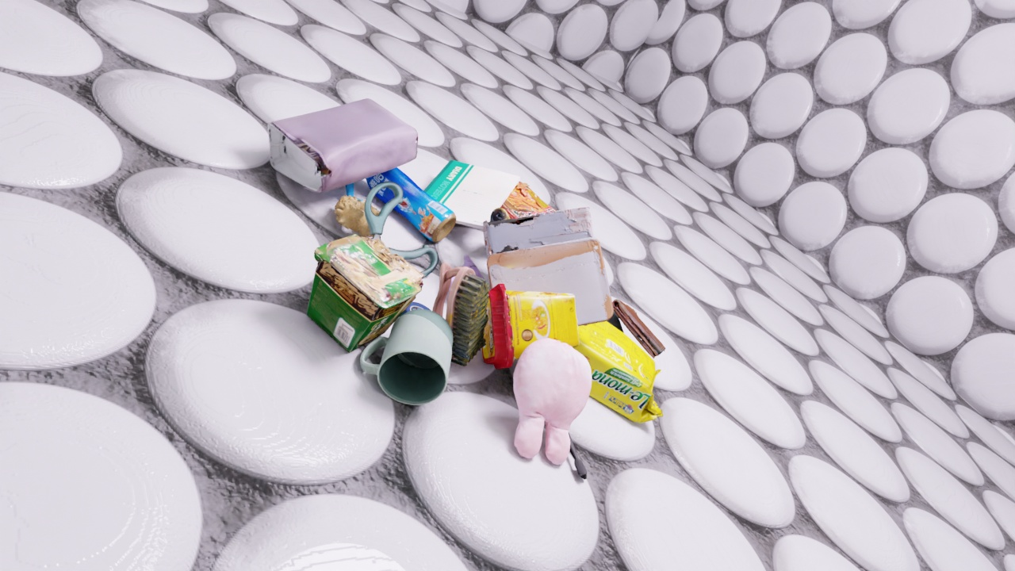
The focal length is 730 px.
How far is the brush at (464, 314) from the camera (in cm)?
97.6
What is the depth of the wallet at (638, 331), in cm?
130.3
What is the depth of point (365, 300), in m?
0.869
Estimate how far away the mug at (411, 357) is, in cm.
91.3
